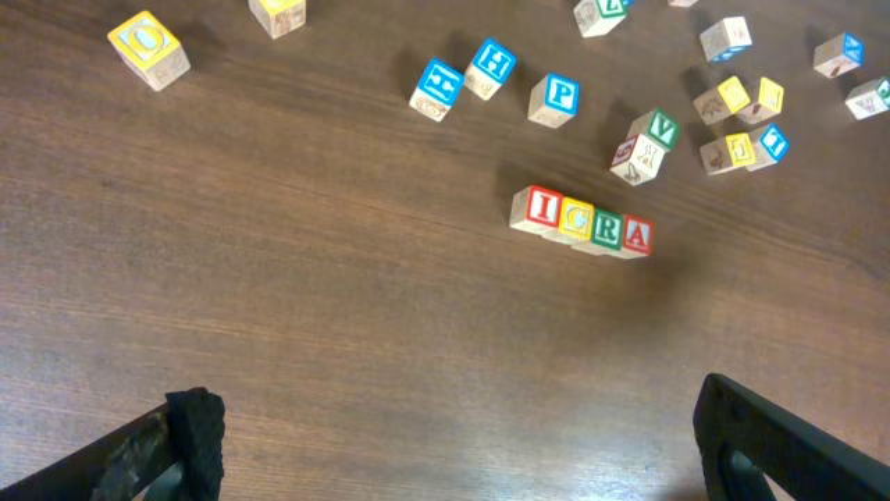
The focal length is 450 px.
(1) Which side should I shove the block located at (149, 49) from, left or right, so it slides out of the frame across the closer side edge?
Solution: right
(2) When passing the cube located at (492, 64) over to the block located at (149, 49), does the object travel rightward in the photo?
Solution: no
